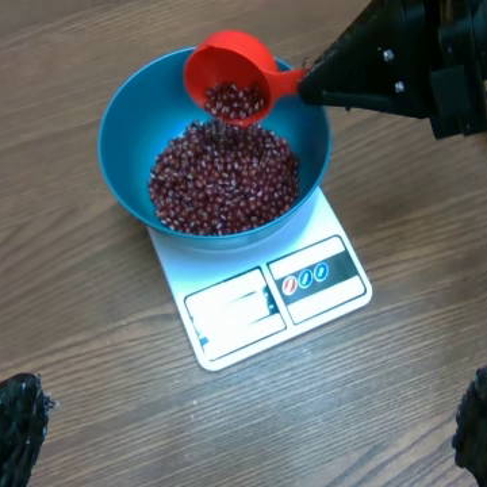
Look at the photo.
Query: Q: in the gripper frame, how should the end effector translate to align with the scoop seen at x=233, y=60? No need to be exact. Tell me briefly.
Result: Translate 1 inch left and 2 inches up.
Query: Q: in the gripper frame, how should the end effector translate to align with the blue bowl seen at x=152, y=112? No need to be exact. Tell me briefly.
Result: Translate 4 inches left and 0 inches up.
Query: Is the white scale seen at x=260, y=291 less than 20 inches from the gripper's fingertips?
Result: yes
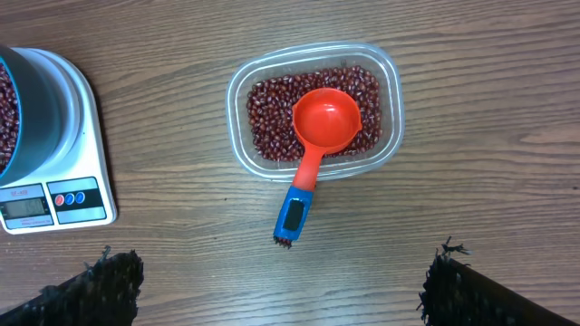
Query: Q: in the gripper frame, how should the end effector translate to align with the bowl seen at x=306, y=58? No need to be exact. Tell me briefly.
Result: Translate 1 inch right and 2 inches up.
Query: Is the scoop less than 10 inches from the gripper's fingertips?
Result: yes
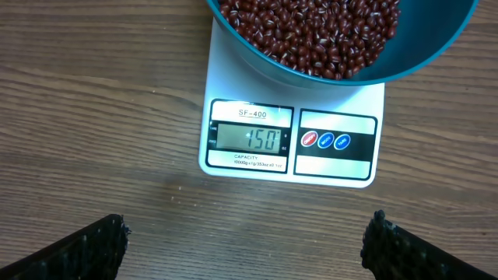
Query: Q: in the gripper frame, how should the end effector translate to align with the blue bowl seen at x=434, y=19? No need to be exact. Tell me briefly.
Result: Translate 5 inches right and 3 inches up.
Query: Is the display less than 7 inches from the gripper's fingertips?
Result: yes
